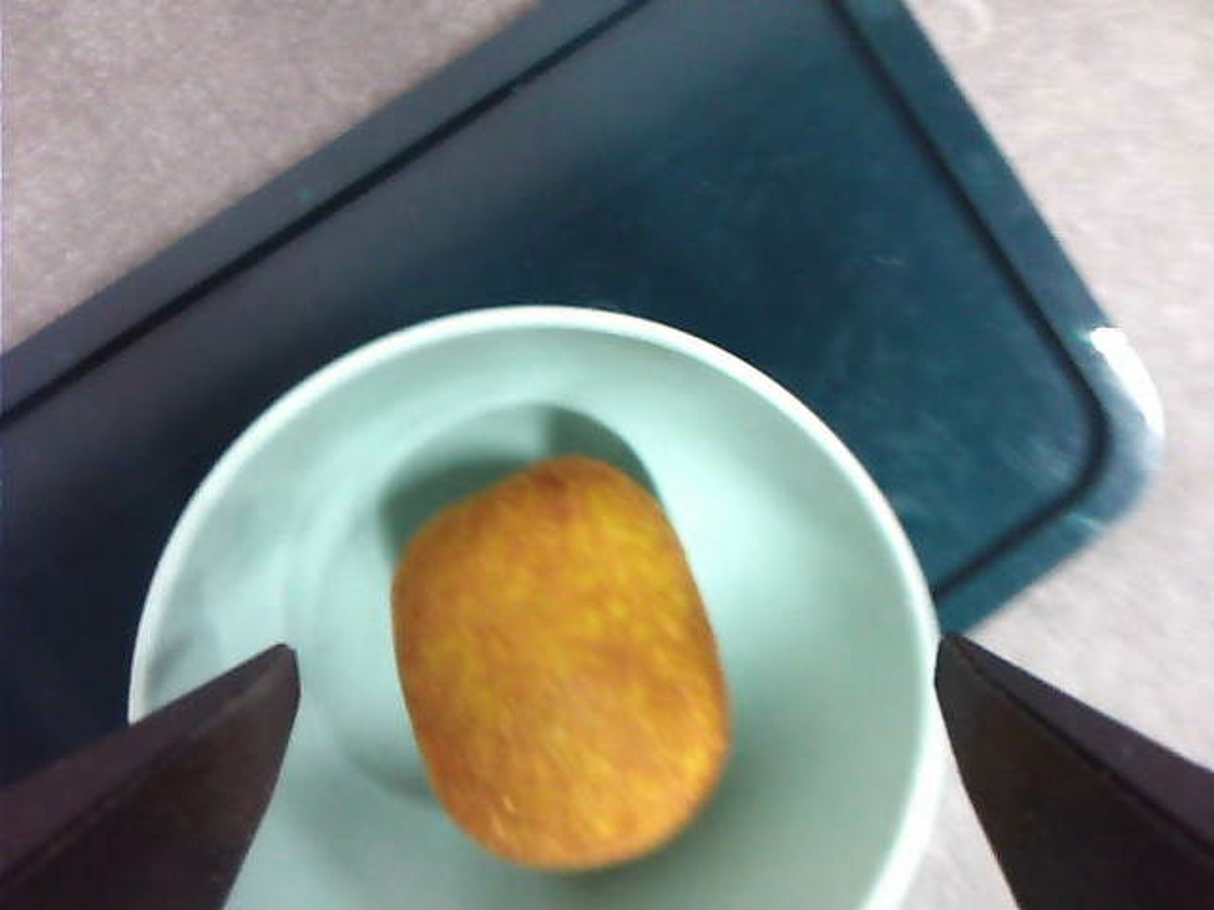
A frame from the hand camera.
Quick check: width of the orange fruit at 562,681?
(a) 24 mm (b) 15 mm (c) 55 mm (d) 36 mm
(c)

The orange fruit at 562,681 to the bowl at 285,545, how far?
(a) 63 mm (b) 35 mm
(a)

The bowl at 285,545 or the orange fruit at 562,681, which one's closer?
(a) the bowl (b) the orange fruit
(b)

